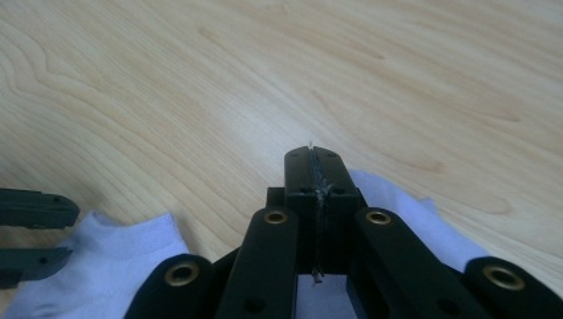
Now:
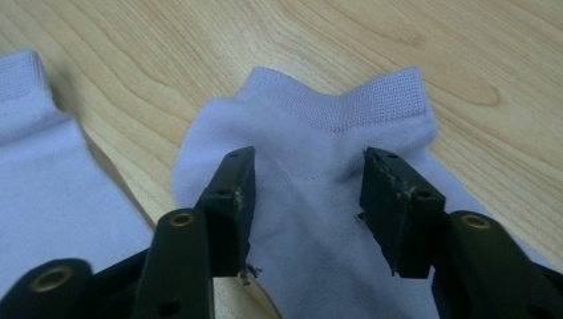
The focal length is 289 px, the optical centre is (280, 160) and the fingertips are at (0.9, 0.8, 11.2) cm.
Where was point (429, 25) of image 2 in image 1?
[444, 154]
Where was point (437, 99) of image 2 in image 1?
[462, 212]
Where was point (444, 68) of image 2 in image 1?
[462, 187]
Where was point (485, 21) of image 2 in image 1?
[485, 147]
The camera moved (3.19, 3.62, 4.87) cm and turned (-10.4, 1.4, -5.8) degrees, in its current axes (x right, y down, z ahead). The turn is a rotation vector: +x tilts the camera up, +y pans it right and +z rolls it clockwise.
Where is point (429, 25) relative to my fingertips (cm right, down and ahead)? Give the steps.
In image 1: (444, 154)
Lens distortion: small
With the camera's turn undone = (444, 154) rotated by (10.4, -1.4, 5.8) degrees = (440, 118)
Shift in y = 118 - 25 = 93 px
Pixels from centre = 118 - 160 = -42 px
Depth = (focal length * move down - pixels from centre * move ahead) / shift = (289 * 3.62 - (-42) * 4.87) / 93 = (1046.18 - (-204.54)) / 93 = 1250.72 / 93 = 13.4 cm
Right of the camera = (x - centre x) * depth / focal length = (429 - 280) * 13.4 / 289 = 6.9 cm
Down from the camera = (y - centre y) * depth / focal length = (25 - 160) * 13.4 / 289 = -6.3 cm
Offset = (right, down, depth) - fingertips = (6.9, -6.3, 13.4) - (0.9, 0.8, 11.2) = (6.0, -7.1, 2.2) cm
Between the fingers? no
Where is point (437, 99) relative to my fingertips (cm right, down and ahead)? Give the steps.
In image 1: (462, 212)
Lens distortion: small
With the camera's turn undone = (462, 212) rotated by (10.4, -1.4, 5.8) degrees = (445, 176)
Shift in y = 176 - 99 = 77 px
Pixels from centre = 176 - 160 = 16 px
Depth = (focal length * move down - pixels from centre * move ahead) / shift = (289 * 3.62 - 16 * 4.87) / 77 = (1046.18 - 77.92) / 77 = 968.26 / 77 = 12.6 cm
Right of the camera = (x - centre x) * depth / focal length = (437 - 280) * 12.6 / 289 = 6.8 cm
Down from the camera = (y - centre y) * depth / focal length = (99 - 160) * 12.6 / 289 = -2.7 cm
Offset = (right, down, depth) - fingertips = (6.8, -2.7, 12.6) - (0.9, 0.8, 11.2) = (5.9, -3.5, 1.4) cm
Between the fingers? no
